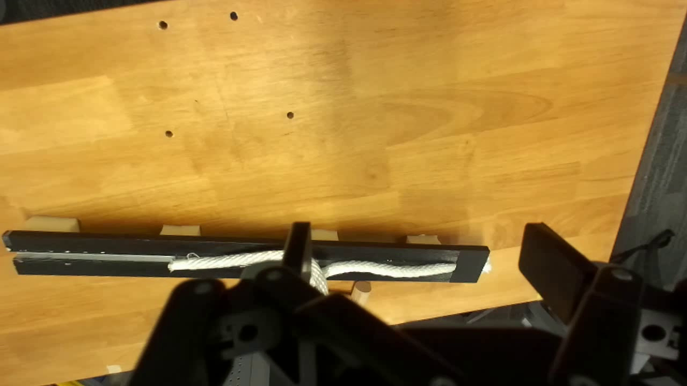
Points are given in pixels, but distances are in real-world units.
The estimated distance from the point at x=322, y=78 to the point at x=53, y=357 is 69.4 centimetres.
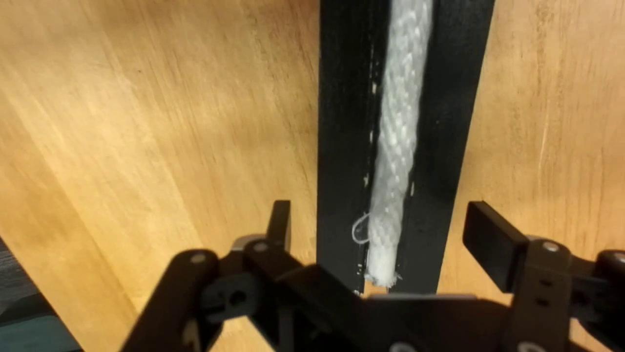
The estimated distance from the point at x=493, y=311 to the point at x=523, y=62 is 16.1 centimetres.
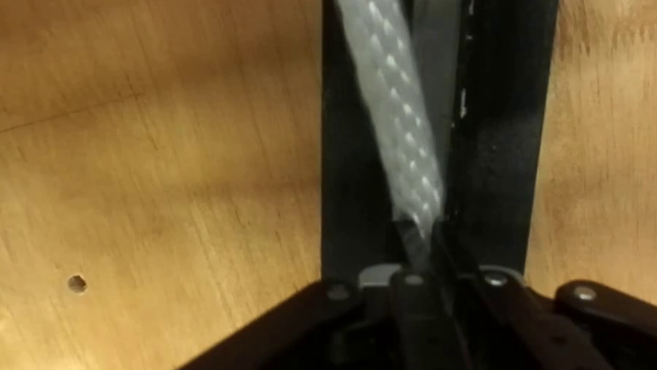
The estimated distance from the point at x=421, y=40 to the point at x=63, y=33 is 16.1 centimetres.
